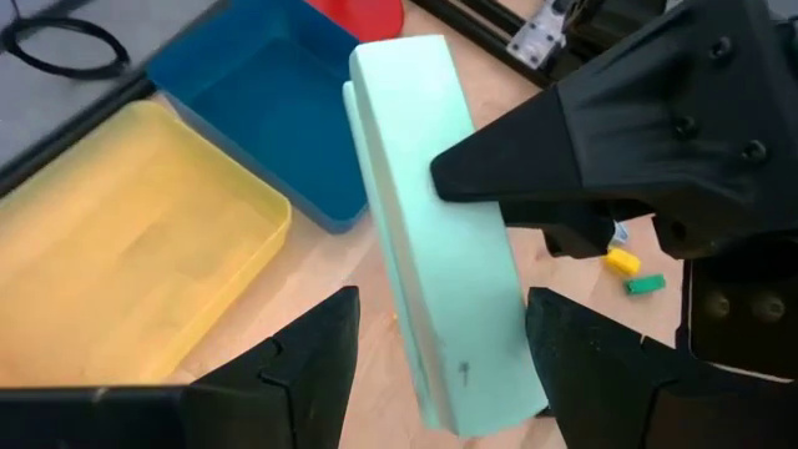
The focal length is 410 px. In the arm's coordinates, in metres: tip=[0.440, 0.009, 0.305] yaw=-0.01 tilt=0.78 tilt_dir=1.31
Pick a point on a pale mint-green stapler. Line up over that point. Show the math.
Pale mint-green stapler: pixel (458, 294)
Spot straight below the gripper: (439, 299)
Error right in the picture ≈ 0.004 m
Error up in the picture ≈ 0.000 m
Picture right, in the arm's axes = (cos(yaw), sin(yaw)) = (cos(-0.01), sin(-0.01)) = (1.000, -0.010)
Picture up, in the arm's axes = (-sin(yaw), cos(yaw)) = (0.010, 1.000)
Move = error right · picture right + error up · picture up = 0.004 · (1.000, -0.010) + 0.000 · (0.010, 1.000) = (0.004, 0.000) m
Goal = tip + move = (0.440, 0.009) + (0.004, 0.000) = (0.444, 0.009) m
Distance to move = √(0.004² + 0.000²) = 0.004 m
Lined up already (within 0.02 m)? 0.004 < 0.02, so yes
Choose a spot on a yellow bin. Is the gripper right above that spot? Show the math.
Yellow bin: pixel (145, 226)
Spot straight below the gripper: (439, 299)
Error right in the picture ≈ -0.198 m
Error up in the picture ≈ 0.133 m
Picture right, in the arm's axes = (cos(yaw), sin(yaw)) = (cos(-0.01), sin(-0.01)) = (1.000, -0.010)
Picture up, in the arm's axes = (-sin(yaw), cos(yaw)) = (0.010, 1.000)
Move = error right · picture right + error up · picture up = -0.198 · (1.000, -0.010) + 0.133 · (0.010, 1.000) = (-0.197, 0.135) m
Goal = tip + move = (0.440, 0.009) + (-0.197, 0.135) = (0.243, 0.144) m
Distance to move = √((-0.197)² + 0.135²) = 0.239 m
Lined up (within 0.02 m)? 0.239 ≥ 0.02, so no
